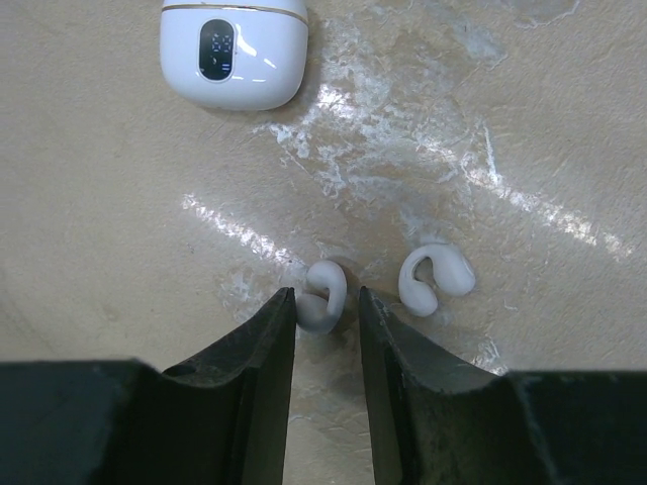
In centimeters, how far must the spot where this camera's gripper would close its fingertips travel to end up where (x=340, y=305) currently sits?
0.7

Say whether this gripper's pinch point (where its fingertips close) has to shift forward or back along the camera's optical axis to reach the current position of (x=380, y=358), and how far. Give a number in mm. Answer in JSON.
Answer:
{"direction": "back", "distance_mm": 64}

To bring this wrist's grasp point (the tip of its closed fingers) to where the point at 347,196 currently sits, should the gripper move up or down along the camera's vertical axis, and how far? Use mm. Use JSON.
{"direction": "up", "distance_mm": 38}

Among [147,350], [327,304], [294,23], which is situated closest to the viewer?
[294,23]

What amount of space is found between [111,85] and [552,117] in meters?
0.174

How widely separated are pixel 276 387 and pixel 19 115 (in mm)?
183

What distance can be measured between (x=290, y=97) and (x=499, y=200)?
0.275 ft

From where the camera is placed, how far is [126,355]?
0.185m

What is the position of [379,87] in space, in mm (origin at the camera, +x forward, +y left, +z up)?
(145, -18, 59)

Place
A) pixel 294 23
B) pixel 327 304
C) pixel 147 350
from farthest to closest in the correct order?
pixel 147 350
pixel 327 304
pixel 294 23

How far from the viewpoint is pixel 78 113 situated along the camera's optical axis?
0.173 meters

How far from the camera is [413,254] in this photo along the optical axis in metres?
0.149

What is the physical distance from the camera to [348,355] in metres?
0.162

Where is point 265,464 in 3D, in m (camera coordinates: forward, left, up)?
(0.078, 0.013, -0.043)

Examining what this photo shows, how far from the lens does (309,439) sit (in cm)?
17.1

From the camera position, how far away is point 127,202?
17.4 cm

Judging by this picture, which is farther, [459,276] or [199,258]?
[199,258]

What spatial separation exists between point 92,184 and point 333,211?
11.1 cm

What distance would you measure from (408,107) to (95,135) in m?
0.135

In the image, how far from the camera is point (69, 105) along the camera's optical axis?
0.173 metres

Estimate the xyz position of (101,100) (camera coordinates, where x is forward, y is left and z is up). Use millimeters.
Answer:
(170, 99, 64)

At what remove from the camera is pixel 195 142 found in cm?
16.3

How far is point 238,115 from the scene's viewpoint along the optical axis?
0.518 ft

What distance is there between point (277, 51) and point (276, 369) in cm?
10.2

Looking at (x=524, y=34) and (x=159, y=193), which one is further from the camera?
(x=159, y=193)

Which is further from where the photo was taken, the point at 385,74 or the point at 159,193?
the point at 159,193

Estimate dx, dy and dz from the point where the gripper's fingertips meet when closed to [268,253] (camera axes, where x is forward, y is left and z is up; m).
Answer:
(0.013, 0.024, 0.016)
